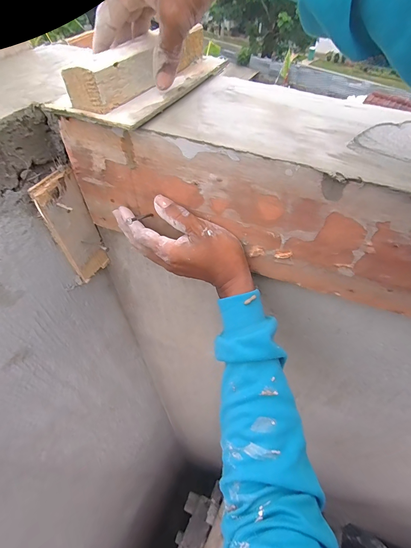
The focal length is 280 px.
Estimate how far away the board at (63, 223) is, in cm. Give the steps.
Edges: (47, 176), (100, 269)
Physical size ≈ 14.7 cm
Apparent size = √((100 − 47)² + (269 − 176)²) = 107 px
Distance from the camera = focal length × physical size ÷ apparent size = 280 × 14.7 ÷ 107 = 38.5 cm
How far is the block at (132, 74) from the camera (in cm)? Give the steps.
Edges: (69, 96), (203, 39)
Physical size ≈ 15.2 cm
Apparent size = √((203 − 69)² + (96 − 39)²) = 146 px
Distance from the camera = focal length × physical size ÷ apparent size = 280 × 15.2 ÷ 146 = 29.2 cm
